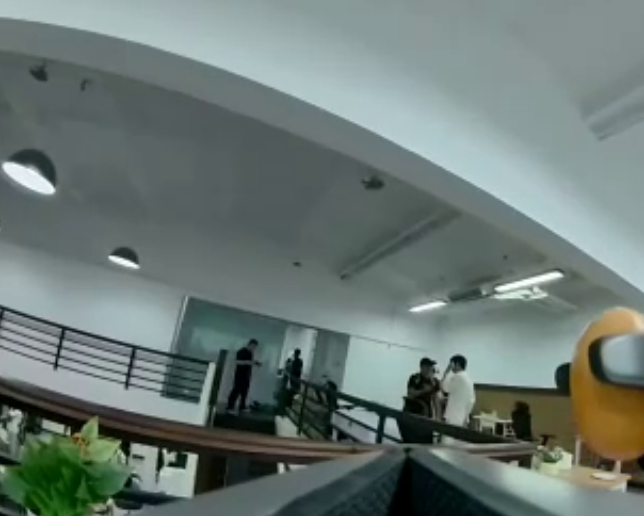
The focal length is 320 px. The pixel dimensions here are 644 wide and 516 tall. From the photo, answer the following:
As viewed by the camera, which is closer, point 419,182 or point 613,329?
point 613,329

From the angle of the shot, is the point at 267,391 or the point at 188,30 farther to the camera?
the point at 267,391

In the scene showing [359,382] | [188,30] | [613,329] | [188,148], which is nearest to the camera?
[613,329]

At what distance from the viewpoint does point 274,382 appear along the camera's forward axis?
6161 mm

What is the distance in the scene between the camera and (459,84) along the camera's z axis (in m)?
1.538

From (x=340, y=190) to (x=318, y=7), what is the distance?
2805 millimetres

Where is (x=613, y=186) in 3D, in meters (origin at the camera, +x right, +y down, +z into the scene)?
(2.298, -0.657, 1.927)

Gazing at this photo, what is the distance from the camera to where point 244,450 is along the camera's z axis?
87.4 centimetres

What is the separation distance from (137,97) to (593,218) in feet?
14.300

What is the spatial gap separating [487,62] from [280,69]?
4.408 ft

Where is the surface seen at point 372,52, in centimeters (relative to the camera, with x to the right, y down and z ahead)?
(19.5, -97.1, 138.6)

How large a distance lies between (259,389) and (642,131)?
6925 millimetres

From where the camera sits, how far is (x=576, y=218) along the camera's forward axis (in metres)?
1.592

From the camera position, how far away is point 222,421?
5.471 meters

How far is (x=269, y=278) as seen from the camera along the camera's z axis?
624.2 cm

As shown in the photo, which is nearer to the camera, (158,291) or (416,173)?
(416,173)

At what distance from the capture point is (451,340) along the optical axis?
20.399ft

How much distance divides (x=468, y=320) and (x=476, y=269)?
56.37 inches

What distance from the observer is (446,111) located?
4.699ft

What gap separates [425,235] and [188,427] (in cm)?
403.0

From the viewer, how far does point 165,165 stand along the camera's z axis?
4.418m

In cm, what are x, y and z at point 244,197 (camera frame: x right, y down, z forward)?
(-115.0, -89.2, 481.7)

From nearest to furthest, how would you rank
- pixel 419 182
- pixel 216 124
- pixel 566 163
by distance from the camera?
1. pixel 419 182
2. pixel 566 163
3. pixel 216 124
